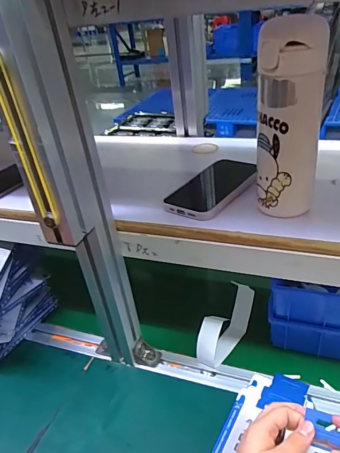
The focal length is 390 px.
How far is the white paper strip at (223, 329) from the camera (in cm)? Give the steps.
Edges: (253, 289), (198, 360)
Actual size: about 13.9 cm
Size in the image = sqrt((253 - 198)^2 + (360 - 289)^2) = 90 px
Depth = focal length * actual size / size in the image = 390 * 13.9 / 90 = 60.2 cm
